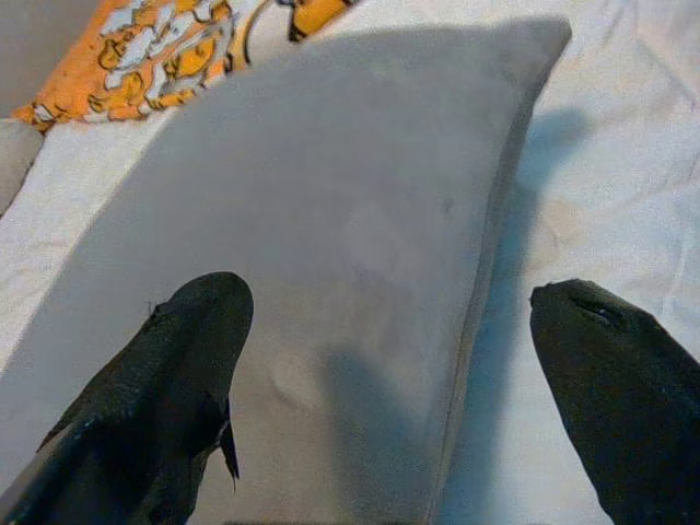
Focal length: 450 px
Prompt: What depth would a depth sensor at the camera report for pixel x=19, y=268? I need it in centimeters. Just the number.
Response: 70.2

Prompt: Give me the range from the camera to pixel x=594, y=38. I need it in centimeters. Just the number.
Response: 28.9

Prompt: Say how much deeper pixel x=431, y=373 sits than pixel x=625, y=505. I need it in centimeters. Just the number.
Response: 7.5

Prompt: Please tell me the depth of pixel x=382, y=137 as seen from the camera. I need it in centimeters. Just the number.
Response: 18.9

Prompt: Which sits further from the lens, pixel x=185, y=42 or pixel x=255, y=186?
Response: pixel x=185, y=42

